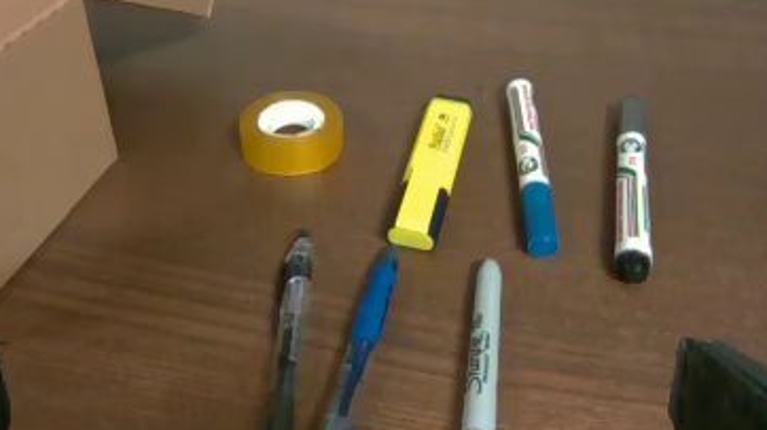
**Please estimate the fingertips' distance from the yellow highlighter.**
Approx. 28 cm.

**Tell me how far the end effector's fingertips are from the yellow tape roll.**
Approx. 29 cm.

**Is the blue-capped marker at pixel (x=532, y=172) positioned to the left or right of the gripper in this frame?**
Right.

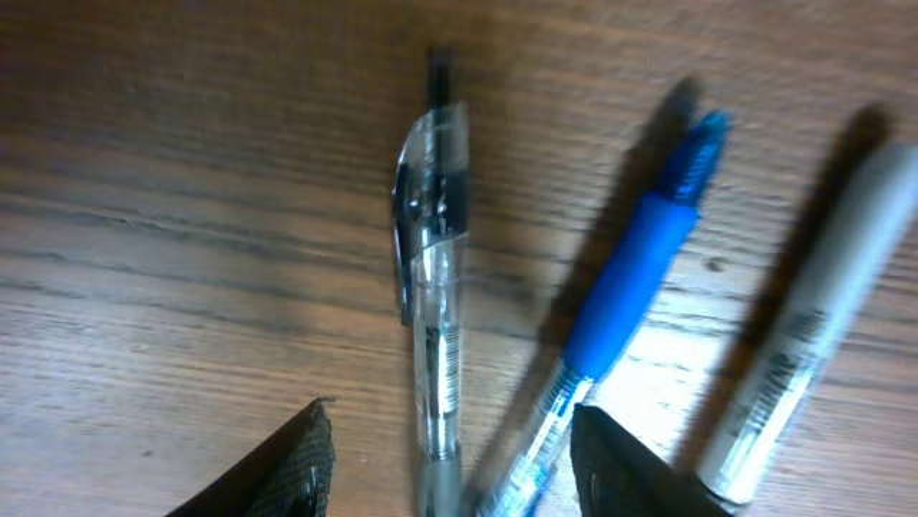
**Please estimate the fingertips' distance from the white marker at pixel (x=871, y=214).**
Approx. 9 cm.

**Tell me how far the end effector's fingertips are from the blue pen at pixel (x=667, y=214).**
Approx. 6 cm.

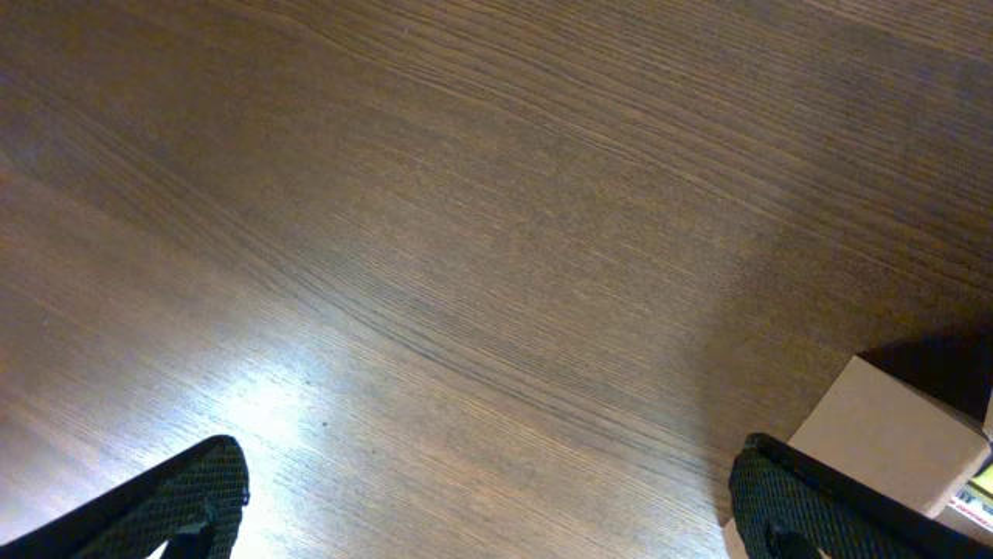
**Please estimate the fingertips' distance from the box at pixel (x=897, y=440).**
Approx. 21 cm.

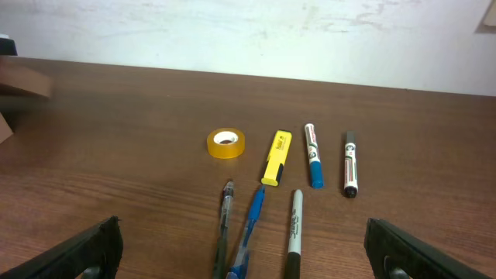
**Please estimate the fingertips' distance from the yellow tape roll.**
Approx. 29 cm.

